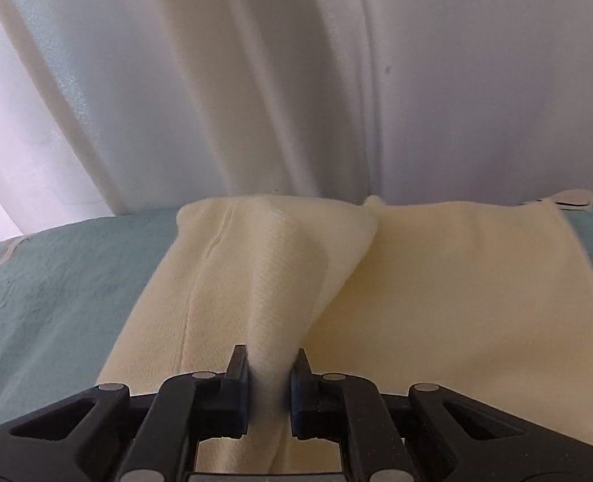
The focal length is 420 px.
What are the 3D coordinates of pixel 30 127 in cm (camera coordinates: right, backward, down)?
(-30.8, -41.2, -13.6)

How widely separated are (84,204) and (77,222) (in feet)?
0.083

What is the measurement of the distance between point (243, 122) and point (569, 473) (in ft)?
1.108

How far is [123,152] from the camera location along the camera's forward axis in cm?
40.8

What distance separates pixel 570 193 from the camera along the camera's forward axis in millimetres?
321

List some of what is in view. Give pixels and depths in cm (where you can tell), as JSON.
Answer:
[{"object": "curtain", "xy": [207, 15], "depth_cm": 28.3}, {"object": "cream garment", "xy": [462, 304]}]

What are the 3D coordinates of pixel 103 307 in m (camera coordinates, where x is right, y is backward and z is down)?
(-0.167, -0.337, 0.057)

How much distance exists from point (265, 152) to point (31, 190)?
1.123 feet

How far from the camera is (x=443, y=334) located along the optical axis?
21.3 centimetres

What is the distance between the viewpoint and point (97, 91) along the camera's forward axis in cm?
36.2

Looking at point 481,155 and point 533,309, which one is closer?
point 533,309

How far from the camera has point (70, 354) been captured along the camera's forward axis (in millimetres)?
301

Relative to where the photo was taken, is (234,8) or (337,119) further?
(337,119)

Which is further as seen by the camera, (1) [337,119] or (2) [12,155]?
(2) [12,155]

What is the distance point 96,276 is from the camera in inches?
14.74

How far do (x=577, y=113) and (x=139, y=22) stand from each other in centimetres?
39.3

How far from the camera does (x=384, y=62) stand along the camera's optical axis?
0.324 meters

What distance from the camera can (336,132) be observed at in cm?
36.7
